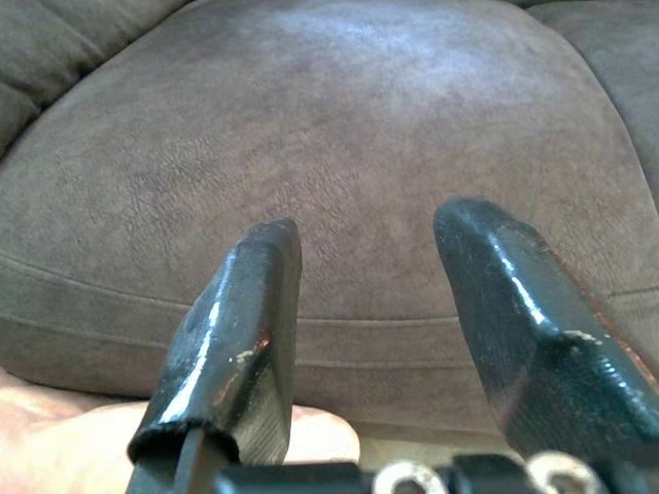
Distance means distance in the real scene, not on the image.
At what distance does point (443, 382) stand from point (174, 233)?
0.21 m

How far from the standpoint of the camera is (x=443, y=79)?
0.33 meters

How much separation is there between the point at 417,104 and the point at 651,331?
21.8 cm

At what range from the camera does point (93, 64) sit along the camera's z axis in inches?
15.10

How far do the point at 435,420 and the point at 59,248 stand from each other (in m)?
0.30

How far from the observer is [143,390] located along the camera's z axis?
32.2 cm

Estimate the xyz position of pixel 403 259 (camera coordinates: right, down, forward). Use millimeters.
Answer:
(47, 12, 260)

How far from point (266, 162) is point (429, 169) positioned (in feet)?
0.36

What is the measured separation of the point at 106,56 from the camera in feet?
1.31

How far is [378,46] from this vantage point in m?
0.37

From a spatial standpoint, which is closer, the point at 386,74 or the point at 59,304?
the point at 59,304

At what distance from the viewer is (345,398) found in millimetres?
307

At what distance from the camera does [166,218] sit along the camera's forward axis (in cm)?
26.8

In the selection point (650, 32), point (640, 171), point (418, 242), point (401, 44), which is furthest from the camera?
point (650, 32)

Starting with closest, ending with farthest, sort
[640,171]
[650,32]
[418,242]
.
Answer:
[418,242], [640,171], [650,32]

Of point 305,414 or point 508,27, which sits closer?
point 305,414

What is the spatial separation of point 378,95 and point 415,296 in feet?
0.52

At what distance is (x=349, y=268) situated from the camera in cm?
26.1

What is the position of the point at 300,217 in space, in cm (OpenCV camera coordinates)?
(-1.8, -1.5, 26.6)

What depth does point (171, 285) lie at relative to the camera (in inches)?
10.44

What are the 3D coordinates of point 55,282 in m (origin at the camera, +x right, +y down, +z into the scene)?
(-0.178, 0.028, 0.268)

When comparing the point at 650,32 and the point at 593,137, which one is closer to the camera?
the point at 593,137

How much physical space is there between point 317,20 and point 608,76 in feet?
0.92
